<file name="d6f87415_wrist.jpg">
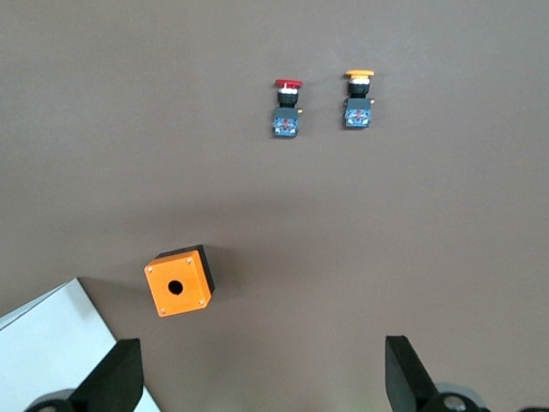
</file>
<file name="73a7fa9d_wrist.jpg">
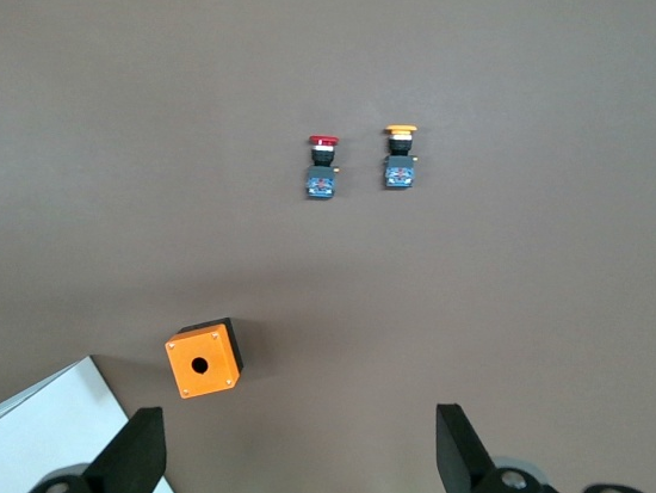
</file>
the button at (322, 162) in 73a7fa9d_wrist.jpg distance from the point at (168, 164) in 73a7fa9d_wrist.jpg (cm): 21
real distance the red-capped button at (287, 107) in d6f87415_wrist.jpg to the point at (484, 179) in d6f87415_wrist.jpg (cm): 31
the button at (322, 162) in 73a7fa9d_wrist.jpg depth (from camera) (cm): 59
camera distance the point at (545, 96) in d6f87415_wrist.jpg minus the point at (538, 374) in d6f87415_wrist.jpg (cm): -9
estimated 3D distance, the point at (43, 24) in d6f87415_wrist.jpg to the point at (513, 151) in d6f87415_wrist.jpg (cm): 70
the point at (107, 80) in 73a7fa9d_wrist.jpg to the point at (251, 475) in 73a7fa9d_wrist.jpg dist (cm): 59
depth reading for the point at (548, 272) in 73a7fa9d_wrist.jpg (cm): 62
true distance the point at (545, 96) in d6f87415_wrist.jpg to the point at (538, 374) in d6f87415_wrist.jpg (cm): 44
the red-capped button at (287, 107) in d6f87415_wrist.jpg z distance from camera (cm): 58
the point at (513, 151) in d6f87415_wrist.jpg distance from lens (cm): 58
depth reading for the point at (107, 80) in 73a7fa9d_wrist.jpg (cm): 60
